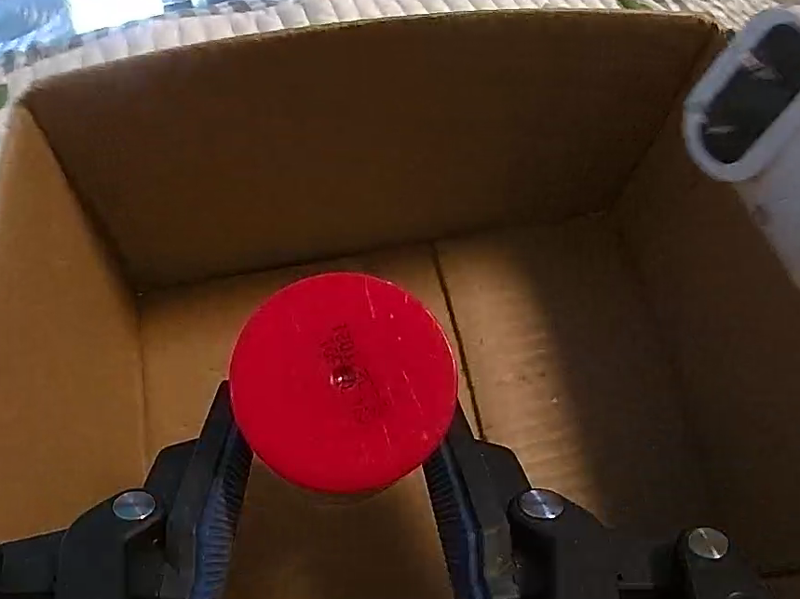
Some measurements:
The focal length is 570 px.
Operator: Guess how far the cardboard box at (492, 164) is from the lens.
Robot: 19.1 cm
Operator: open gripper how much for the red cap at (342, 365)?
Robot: 3.4 cm
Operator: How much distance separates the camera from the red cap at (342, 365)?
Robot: 8.5 cm
